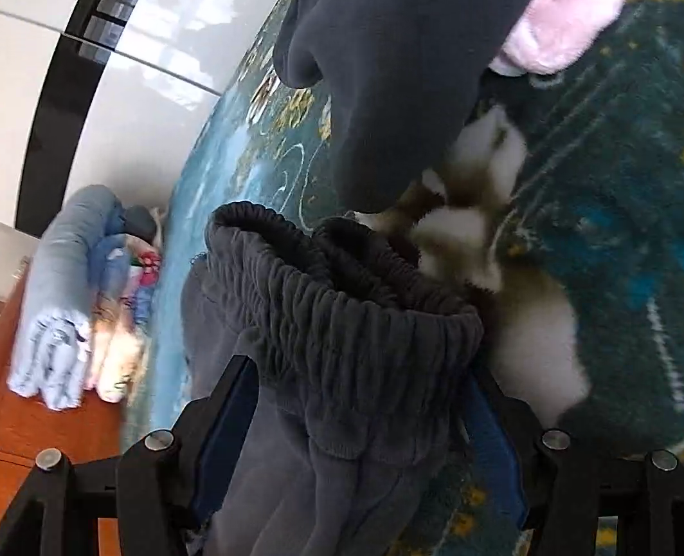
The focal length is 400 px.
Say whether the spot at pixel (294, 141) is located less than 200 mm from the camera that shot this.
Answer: no
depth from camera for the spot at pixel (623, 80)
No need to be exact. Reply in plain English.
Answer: 82 mm from the camera.
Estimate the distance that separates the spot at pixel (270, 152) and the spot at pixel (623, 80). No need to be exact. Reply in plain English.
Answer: Estimated: 387 mm.
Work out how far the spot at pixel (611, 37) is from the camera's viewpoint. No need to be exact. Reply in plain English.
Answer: Close to 86 mm.
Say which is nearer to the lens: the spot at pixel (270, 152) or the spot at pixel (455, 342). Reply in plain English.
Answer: The spot at pixel (455, 342) sits closer.
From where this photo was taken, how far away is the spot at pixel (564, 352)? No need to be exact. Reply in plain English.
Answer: I'd estimate 87 mm.
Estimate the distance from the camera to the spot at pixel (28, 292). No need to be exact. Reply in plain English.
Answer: About 851 mm.
